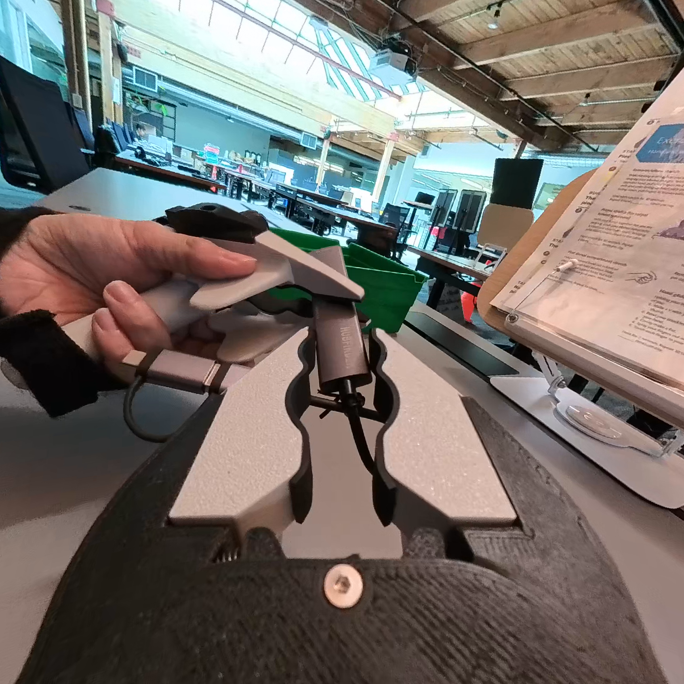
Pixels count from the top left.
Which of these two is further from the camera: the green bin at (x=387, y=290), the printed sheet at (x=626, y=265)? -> That would be the green bin.
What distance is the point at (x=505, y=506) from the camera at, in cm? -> About 6.3 centimeters from the camera.
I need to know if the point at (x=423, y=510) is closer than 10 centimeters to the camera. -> Yes
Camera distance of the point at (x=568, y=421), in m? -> Estimated at 0.402 meters.
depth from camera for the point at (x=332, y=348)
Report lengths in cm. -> 13.9 centimeters from the camera.
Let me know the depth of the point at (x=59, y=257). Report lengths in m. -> Close to 0.164 meters.
